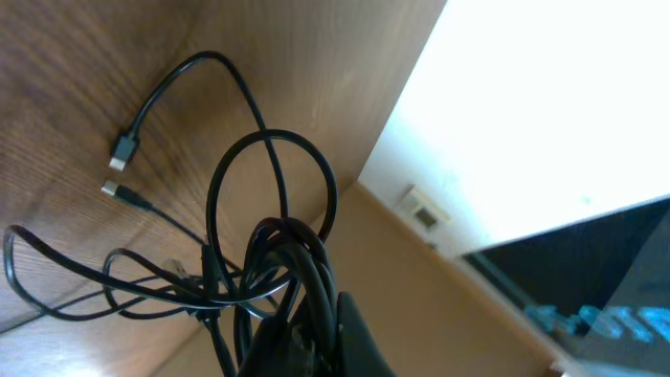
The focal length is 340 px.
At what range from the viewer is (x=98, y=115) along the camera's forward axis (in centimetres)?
15.9

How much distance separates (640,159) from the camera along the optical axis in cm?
42.3

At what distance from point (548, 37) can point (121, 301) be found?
1.799 ft

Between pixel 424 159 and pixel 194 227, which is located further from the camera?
pixel 424 159

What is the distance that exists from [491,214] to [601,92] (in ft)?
1.210

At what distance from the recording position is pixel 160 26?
0.150 meters

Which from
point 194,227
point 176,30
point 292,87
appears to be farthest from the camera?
point 194,227

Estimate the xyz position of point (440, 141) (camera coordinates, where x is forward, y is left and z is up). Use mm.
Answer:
(665, -205, 93)

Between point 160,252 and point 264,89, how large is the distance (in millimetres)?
192

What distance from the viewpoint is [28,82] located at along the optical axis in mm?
125

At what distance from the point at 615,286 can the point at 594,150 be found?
0.374 meters

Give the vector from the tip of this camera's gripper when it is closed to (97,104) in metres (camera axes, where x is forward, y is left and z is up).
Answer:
(0.059, 0.108, 0.073)

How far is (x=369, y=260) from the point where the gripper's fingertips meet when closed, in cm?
93.5

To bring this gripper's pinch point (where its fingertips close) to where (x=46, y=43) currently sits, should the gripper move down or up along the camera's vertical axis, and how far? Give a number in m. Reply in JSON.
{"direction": "up", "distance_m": 0.086}

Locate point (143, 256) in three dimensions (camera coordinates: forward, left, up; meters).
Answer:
(0.304, 0.173, -0.060)

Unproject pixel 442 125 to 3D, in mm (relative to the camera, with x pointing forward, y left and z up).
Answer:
(628, -197, 118)

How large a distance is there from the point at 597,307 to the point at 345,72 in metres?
0.787

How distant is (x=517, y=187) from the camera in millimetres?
611

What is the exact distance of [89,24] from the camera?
12.6 cm

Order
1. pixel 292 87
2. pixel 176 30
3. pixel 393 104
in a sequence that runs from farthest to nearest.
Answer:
pixel 393 104
pixel 292 87
pixel 176 30

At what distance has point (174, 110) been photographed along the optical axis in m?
0.196

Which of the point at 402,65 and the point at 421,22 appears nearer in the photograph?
the point at 421,22

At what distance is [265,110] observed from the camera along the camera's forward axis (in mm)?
281

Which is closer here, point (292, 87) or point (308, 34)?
point (308, 34)

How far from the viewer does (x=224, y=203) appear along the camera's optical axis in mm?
360

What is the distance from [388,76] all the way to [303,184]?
0.218m

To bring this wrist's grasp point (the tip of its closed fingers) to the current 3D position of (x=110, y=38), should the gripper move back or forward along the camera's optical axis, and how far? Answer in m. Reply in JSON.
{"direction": "forward", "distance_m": 0.041}
